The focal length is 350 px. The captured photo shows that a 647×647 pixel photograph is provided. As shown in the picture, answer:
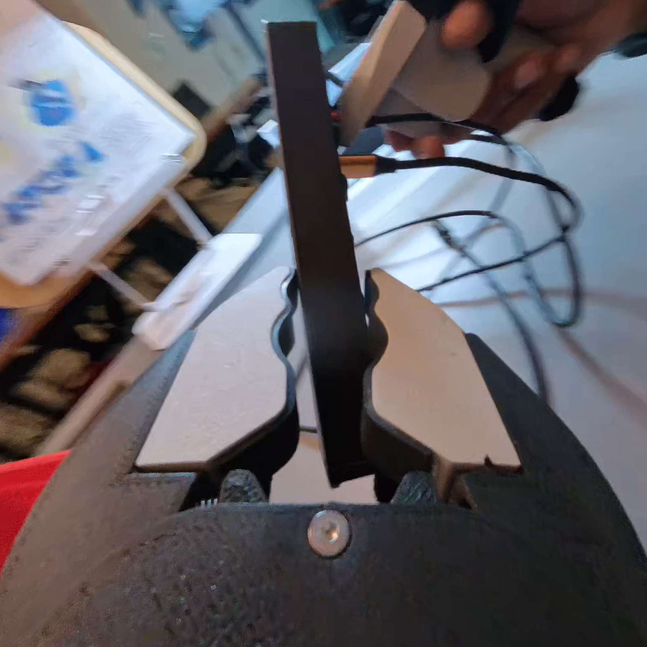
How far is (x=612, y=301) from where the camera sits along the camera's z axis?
0.20 meters

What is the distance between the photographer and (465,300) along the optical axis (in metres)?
0.25

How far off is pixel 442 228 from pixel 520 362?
155 millimetres

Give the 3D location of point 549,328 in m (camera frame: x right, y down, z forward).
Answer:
(0.138, 0.001, 0.208)

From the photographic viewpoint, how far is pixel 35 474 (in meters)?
0.28

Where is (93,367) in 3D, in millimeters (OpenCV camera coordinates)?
(-1213, 213, 1883)

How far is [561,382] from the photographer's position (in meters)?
0.19

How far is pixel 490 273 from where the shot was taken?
254mm

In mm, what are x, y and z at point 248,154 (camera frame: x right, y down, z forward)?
(-493, -1130, 2214)

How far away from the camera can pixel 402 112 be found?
0.17 metres

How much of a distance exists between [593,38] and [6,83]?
0.59 meters

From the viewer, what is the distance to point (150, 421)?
2.86 inches

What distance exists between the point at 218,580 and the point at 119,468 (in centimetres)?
2.9

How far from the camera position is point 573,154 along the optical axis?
0.27 metres

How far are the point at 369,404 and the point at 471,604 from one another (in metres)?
0.04

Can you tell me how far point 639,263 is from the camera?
19.8 cm

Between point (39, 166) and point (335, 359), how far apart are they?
0.50 m

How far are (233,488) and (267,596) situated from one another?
0.02 meters
